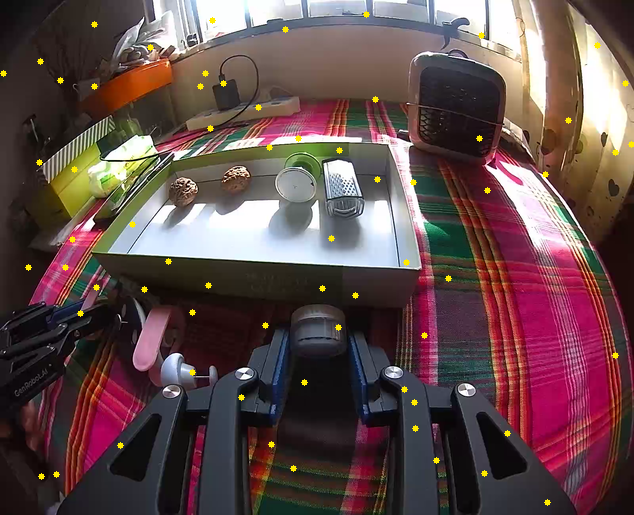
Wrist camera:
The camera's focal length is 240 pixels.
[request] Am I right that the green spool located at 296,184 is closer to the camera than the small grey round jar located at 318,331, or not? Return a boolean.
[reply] false
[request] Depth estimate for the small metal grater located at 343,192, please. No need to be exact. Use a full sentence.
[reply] Along the camera's viewing axis, the small metal grater located at 343,192 is 0.17m out.
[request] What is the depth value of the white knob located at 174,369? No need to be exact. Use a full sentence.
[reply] The white knob located at 174,369 has a depth from the camera of 0.10m.
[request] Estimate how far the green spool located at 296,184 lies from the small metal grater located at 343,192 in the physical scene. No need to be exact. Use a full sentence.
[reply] The small metal grater located at 343,192 and the green spool located at 296,184 are 0.04m apart.
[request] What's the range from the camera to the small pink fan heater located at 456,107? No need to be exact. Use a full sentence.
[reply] The distance between the lens and the small pink fan heater located at 456,107 is 0.19m.
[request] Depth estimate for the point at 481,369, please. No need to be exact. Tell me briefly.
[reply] The point at 481,369 lies at roughly 0.10m from the camera.
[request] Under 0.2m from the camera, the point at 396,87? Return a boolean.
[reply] false
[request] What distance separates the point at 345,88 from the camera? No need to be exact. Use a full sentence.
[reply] The distance between the lens and the point at 345,88 is 0.45m.
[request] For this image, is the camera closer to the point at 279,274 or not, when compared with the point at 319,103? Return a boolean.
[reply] true
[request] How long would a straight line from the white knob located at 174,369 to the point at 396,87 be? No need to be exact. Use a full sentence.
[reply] The vector from the white knob located at 174,369 to the point at 396,87 has a length of 0.61m.
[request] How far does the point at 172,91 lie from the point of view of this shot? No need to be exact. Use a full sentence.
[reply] The estimated depth of the point at 172,91 from the camera is 0.45m.
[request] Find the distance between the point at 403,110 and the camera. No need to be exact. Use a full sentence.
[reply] Along the camera's viewing axis, the point at 403,110 is 0.40m out.
